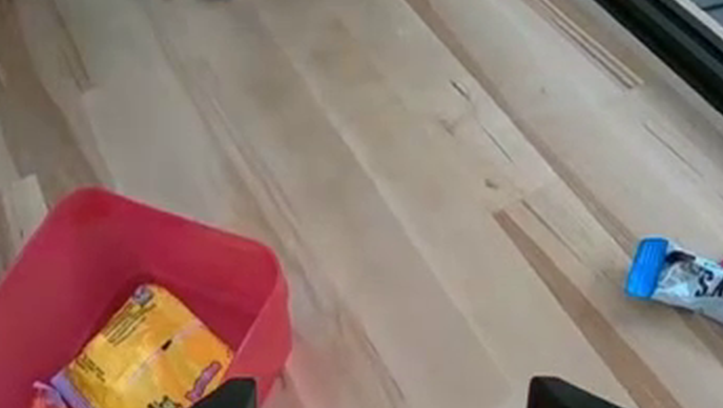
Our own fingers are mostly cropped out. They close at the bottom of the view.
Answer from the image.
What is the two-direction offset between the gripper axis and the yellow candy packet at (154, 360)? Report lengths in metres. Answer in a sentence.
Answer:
Move the gripper 0.103 m to the left and 0.098 m down.
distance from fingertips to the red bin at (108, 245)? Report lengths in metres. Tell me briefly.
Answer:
I'd put it at 0.279 m.
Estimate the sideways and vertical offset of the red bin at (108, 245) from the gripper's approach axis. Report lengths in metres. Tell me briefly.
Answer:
Shift 0.131 m to the left and 0.048 m down.
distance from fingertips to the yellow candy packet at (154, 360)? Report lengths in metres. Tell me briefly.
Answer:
I'd put it at 0.254 m.
